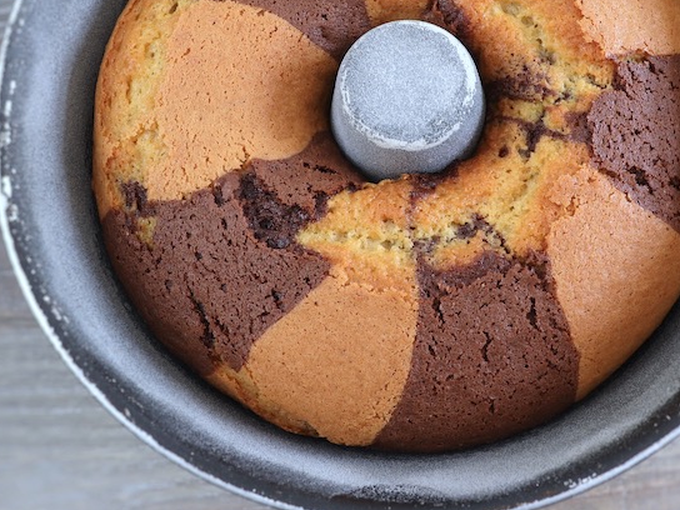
Quick one: is the center tube of pan under 1 inch wide?

No

